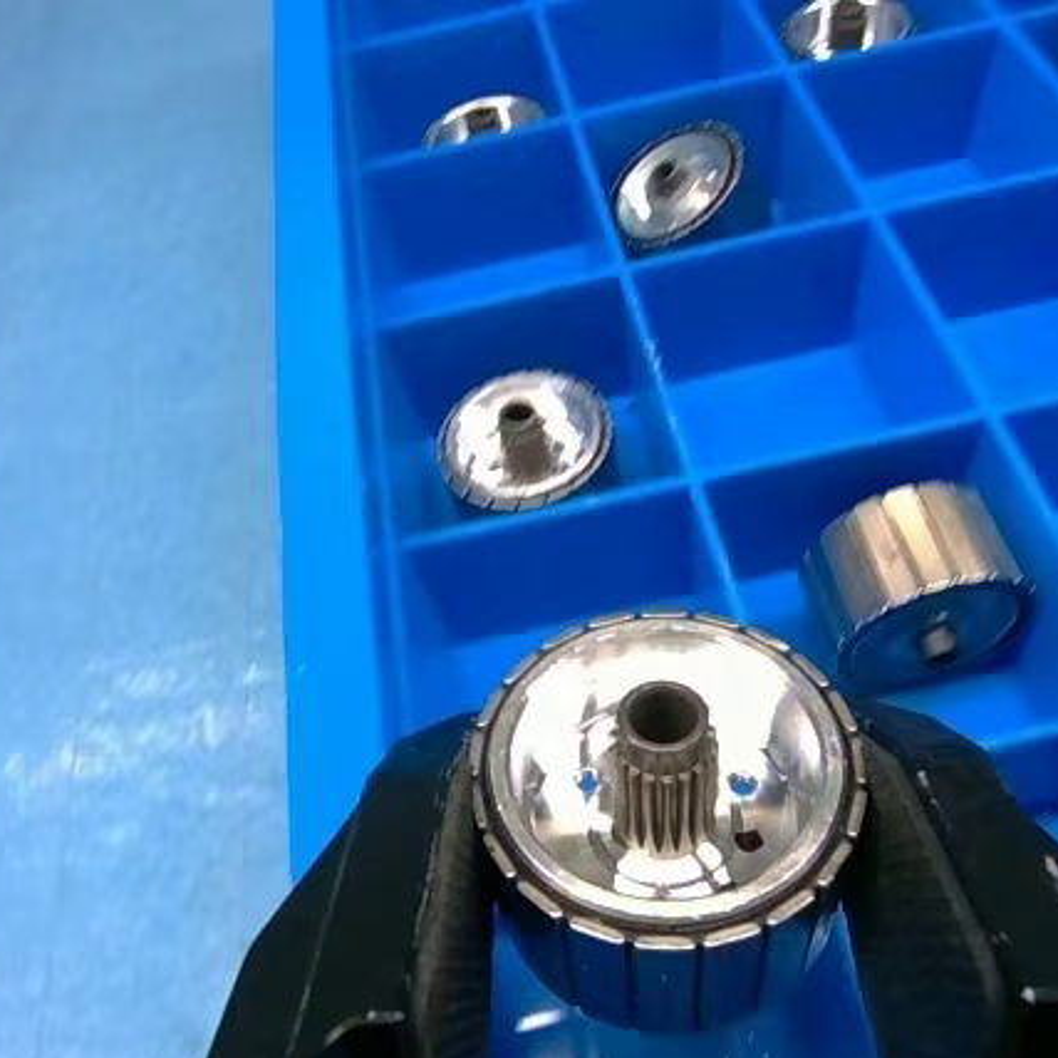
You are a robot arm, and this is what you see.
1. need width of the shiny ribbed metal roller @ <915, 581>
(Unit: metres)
0.029 m
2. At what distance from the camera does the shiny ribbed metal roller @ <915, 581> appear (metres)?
0.149 m
